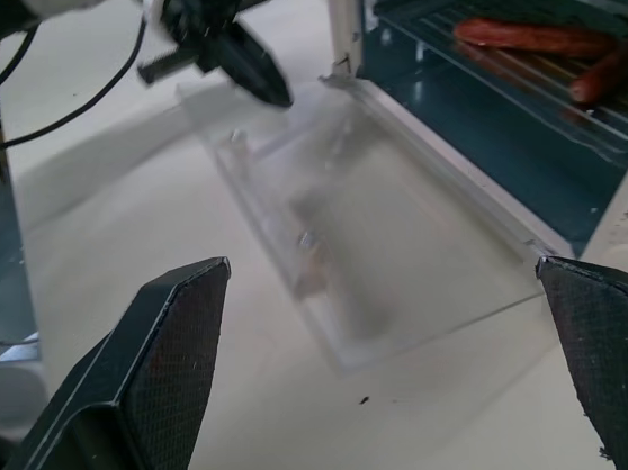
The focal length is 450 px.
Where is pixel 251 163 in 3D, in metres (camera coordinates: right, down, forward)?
(-0.053, -0.061, 0.384)

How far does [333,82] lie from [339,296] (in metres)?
0.244

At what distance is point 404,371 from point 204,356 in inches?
7.57

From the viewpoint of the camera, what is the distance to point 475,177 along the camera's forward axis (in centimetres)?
30.5

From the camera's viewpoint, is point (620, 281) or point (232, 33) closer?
point (620, 281)

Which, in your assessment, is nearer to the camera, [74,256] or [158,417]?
[158,417]

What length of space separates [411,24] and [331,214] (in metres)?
0.168

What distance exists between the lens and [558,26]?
294mm

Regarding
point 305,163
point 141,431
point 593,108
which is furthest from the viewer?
point 305,163

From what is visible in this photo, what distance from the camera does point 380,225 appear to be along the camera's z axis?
1.058ft

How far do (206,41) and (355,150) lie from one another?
143 mm

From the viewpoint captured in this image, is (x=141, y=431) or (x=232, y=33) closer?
(x=141, y=431)

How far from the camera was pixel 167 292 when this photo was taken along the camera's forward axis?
0.075 metres

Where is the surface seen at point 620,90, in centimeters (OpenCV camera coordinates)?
(18.4, -8.7, 26.3)

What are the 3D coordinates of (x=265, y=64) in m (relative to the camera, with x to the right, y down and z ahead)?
(-0.038, -0.133, 0.349)

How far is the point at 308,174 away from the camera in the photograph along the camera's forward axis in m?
0.368

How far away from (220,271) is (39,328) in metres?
0.277

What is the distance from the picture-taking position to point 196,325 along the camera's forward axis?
8.0 cm

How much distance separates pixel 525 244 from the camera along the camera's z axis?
0.276 meters

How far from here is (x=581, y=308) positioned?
83mm

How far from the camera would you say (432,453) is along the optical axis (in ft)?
0.731

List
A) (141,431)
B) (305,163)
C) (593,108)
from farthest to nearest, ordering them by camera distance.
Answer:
(305,163)
(593,108)
(141,431)

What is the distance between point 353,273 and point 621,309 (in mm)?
232
